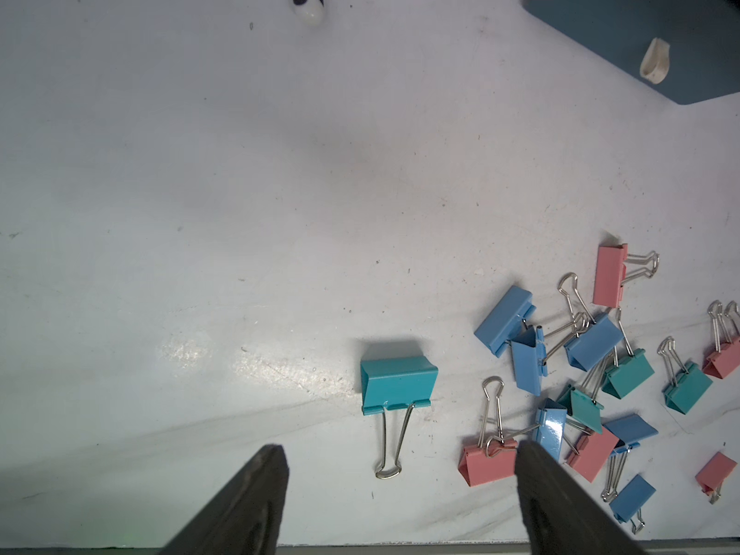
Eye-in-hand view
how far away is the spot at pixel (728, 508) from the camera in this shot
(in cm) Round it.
44 centimeters.
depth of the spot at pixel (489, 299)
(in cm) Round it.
24 centimeters.
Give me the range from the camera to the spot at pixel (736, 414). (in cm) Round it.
39 centimeters.
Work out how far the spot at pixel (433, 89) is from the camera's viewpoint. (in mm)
201 millimeters.
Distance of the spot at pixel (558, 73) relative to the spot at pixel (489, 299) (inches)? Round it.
7 inches.
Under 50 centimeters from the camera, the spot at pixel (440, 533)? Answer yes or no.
Yes.
